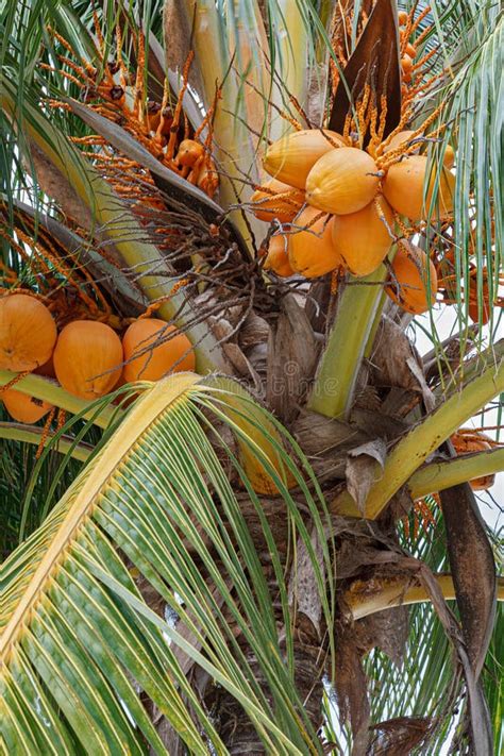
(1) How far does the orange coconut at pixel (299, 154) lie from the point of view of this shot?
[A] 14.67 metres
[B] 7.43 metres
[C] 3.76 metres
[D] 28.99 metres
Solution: C
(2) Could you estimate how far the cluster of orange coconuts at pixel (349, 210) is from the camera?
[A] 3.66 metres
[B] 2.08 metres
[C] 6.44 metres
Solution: A
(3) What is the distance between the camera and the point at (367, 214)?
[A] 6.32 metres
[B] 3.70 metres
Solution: B
